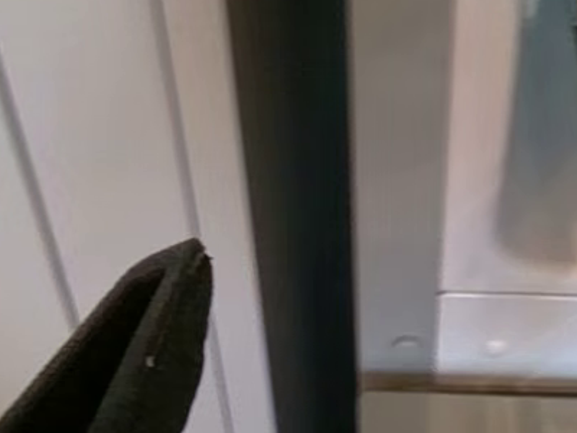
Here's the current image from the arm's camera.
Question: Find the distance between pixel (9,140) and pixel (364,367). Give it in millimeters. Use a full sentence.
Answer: The real-world distance between pixel (9,140) and pixel (364,367) is approximately 144 millimeters.

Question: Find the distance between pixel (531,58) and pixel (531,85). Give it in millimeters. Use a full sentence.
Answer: The real-world distance between pixel (531,58) and pixel (531,85) is approximately 9 millimeters.

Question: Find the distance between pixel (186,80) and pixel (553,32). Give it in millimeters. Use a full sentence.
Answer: The real-world distance between pixel (186,80) and pixel (553,32) is approximately 117 millimeters.

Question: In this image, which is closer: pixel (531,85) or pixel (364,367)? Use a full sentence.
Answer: When pixel (531,85) and pixel (364,367) are compared by distance to the camera, the closer is pixel (531,85).

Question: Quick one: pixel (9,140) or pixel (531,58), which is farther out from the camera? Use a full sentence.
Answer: Of pixel (531,58) and pixel (9,140), the more distant from the viewpoint is pixel (9,140).

